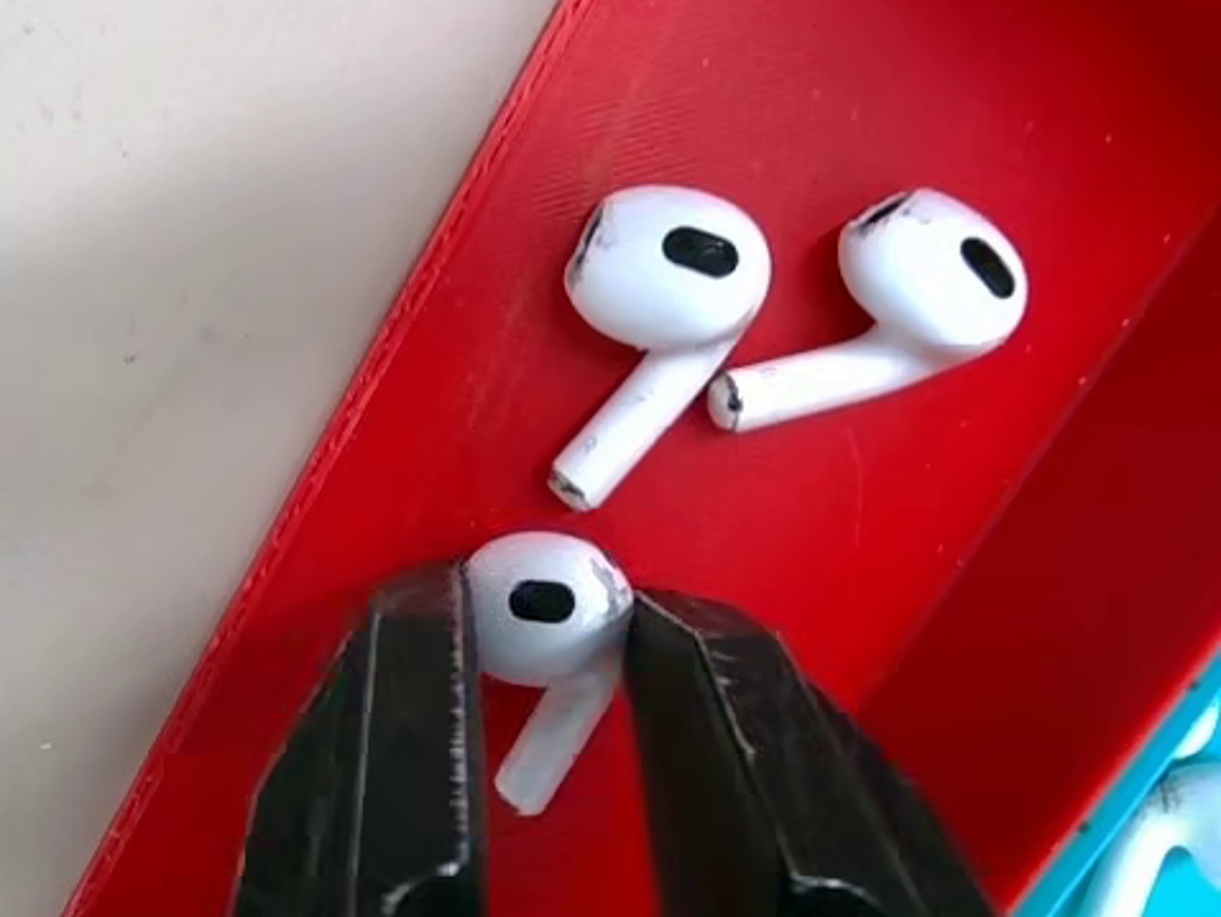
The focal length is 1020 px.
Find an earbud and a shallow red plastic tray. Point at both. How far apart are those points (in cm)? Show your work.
Earbud: pixel (670, 269), depth: about 8.6 cm
Shallow red plastic tray: pixel (1005, 550), depth: about 11.0 cm
Gap across the image: about 4.7 cm
Depth gap = 11.0 - 8.6 = 2.4 cm
Straight-line distance = sqrt(gap across the image^2 + depth gap^2) = sqrt(4.7^2 + 2.4^2) = 5.3 cm
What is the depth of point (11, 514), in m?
0.10
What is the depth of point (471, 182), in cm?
9.3
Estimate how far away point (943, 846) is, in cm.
6.6
